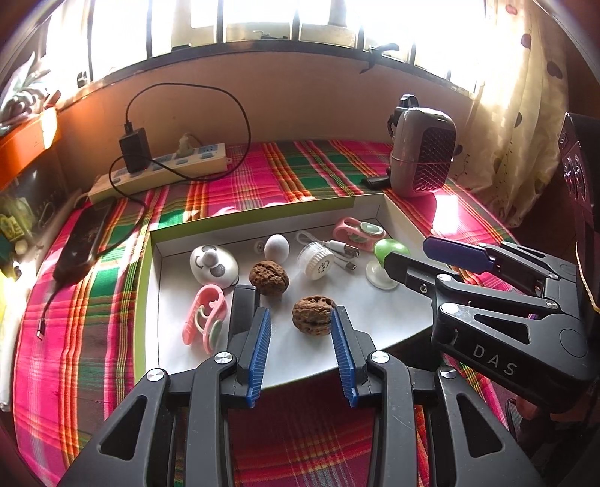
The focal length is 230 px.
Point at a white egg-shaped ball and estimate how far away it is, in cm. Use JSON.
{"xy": [276, 246], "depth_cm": 18.8}
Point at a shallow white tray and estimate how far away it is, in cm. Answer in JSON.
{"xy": [398, 221], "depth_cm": 22.0}
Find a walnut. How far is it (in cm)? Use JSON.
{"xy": [312, 319], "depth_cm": 14.5}
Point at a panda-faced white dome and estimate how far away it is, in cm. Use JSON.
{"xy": [213, 264], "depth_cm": 17.2}
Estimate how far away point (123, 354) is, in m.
0.132
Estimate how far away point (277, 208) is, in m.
0.206
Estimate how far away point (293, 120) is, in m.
0.414
